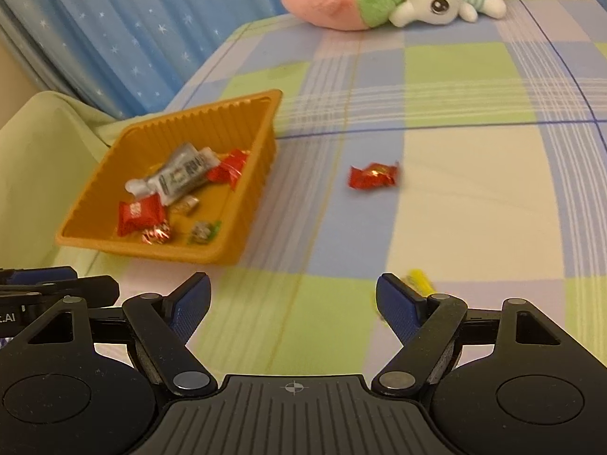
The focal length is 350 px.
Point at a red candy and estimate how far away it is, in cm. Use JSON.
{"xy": [373, 176], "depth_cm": 31.5}
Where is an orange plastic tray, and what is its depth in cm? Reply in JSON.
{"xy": [222, 107], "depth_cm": 41.0}
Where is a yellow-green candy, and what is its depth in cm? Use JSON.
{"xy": [421, 280], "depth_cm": 25.0}
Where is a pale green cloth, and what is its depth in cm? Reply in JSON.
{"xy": [37, 133], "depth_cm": 103.0}
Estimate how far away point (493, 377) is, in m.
0.052
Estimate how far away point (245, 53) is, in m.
0.654
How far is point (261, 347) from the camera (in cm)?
26.7
